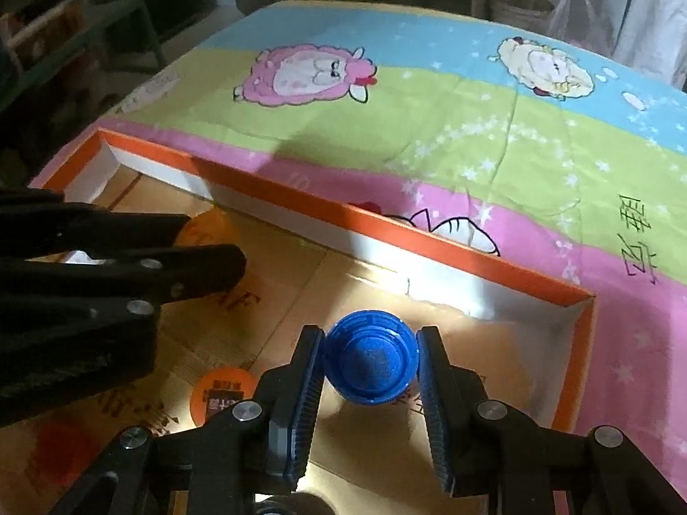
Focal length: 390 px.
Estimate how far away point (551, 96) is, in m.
0.254
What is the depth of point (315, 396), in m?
0.095
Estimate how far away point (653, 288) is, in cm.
15.6
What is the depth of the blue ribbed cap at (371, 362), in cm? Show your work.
True span: about 3.1 cm
Edges: (367, 309), (375, 405)
Span in the image = sqrt((375 - 367)^2 + (405 - 309)^2) = 96 px
Distance = focal length * true span / span in the image = 390 * 3.1 / 96 = 12.6 cm
